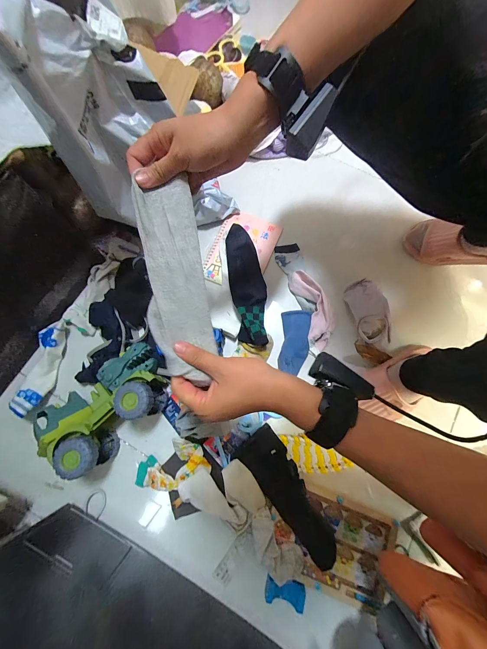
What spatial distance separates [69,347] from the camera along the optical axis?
1.787 feet

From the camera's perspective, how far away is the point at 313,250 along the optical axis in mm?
688

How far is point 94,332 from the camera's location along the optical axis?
1.791 ft

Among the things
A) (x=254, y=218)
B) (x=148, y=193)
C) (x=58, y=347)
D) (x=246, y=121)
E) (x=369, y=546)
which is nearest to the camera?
(x=246, y=121)

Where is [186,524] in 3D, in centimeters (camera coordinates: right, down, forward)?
(-10.1, 35.3, 46.1)

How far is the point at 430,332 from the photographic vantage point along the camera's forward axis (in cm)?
61.7

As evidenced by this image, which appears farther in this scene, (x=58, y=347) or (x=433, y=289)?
(x=433, y=289)

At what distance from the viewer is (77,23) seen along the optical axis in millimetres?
302

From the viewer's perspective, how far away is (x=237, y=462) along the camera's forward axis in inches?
18.67

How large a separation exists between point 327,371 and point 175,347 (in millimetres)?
176

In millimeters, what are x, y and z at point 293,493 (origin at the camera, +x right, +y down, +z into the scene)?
(89, 299, 461)

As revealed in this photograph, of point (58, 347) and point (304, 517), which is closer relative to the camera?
point (304, 517)

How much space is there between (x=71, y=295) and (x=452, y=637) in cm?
74.8

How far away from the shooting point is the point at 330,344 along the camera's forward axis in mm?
533

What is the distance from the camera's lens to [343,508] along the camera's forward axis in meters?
0.459

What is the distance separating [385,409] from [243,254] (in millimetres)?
395

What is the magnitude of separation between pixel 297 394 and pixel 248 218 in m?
0.477

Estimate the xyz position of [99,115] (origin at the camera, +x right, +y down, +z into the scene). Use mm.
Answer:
(-206, -298, 371)

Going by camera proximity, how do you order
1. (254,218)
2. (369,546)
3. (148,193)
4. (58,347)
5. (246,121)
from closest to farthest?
(246,121)
(148,193)
(369,546)
(58,347)
(254,218)

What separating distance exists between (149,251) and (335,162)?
23.77 inches

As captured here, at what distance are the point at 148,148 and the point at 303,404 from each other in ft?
1.040

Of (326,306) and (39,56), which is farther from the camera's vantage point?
(326,306)

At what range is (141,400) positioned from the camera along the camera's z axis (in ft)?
1.365
